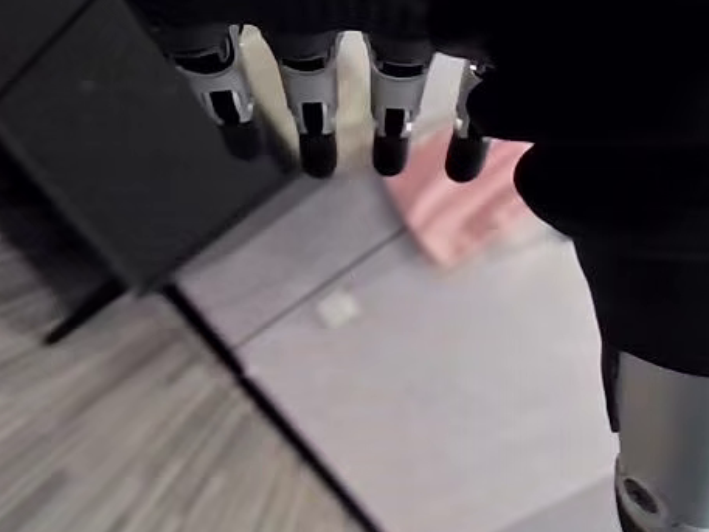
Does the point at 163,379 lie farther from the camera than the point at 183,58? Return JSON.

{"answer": true}

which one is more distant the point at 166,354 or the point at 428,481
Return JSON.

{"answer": "point at 428,481"}

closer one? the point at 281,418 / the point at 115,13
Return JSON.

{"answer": "point at 115,13"}

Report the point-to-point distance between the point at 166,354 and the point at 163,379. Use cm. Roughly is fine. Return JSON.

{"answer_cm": 8}

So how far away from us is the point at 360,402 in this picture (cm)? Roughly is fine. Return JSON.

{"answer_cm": 130}

